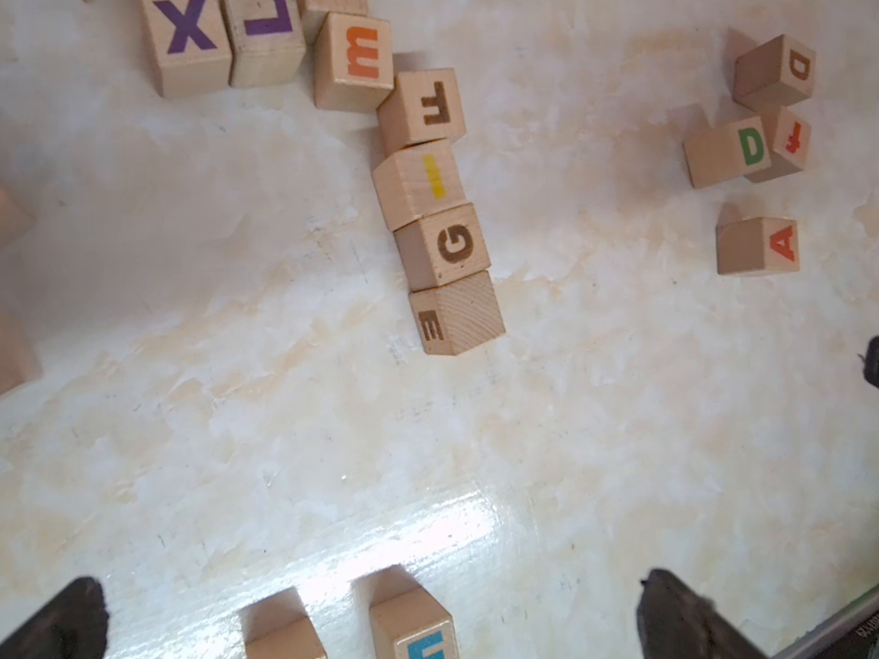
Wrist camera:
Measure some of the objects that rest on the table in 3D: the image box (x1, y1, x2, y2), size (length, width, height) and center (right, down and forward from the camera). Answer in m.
wooden letter block: [314, 13, 394, 112]; [0.034, 0.029, 0.029]; [-0.042, -0.112, 0.234] m
wooden letter block: [410, 271, 506, 356]; [0.031, 0.029, 0.030]; [0.005, -0.008, 0.256] m
wooden letter block: [394, 204, 490, 291]; [0.032, 0.029, 0.029]; [-0.001, -0.037, 0.253] m
wooden letter block: [378, 68, 466, 153]; [0.032, 0.030, 0.030]; [-0.011, -0.095, 0.249] m

